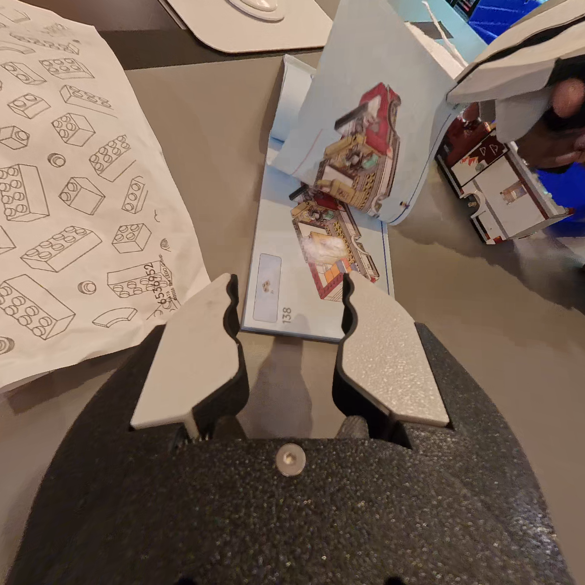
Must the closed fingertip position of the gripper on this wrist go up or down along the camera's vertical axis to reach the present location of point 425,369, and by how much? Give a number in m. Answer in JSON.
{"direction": "down", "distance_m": 0.033}

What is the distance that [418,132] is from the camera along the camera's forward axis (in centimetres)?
19.7

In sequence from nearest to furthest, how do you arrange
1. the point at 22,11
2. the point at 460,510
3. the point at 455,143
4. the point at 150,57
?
the point at 460,510 → the point at 22,11 → the point at 150,57 → the point at 455,143

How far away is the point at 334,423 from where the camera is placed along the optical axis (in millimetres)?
169

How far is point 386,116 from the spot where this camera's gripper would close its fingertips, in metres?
0.147

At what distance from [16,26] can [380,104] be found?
24.3 cm

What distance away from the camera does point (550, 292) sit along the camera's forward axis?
0.997 feet

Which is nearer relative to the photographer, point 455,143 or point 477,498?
point 477,498

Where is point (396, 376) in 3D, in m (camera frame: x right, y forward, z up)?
(0.030, 0.071, -0.024)

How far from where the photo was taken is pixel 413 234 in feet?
0.853

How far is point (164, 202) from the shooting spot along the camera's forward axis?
5.78 inches

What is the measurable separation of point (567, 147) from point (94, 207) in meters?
0.354

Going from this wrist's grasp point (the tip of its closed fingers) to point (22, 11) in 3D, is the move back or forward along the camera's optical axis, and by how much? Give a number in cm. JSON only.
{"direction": "forward", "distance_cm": 2.3}

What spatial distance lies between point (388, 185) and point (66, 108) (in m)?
0.226

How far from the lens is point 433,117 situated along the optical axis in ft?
0.634

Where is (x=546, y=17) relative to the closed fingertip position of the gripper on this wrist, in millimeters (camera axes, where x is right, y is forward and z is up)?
(174, 23, 178)

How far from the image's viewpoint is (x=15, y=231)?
0.379ft

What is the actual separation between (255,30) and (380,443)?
419 mm

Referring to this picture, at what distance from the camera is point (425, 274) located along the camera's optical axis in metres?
0.246

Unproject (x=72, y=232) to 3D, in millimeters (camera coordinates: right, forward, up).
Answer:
(-114, 127, 31)

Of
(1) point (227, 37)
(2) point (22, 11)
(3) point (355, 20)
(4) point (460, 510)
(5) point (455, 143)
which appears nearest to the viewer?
(4) point (460, 510)

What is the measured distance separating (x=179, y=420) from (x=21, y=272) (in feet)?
0.374

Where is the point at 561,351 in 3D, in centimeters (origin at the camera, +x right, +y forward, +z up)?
(29.8, 27.1, -6.5)

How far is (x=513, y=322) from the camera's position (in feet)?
0.863

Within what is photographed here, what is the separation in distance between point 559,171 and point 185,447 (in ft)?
1.176

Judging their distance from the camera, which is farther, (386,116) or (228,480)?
(386,116)
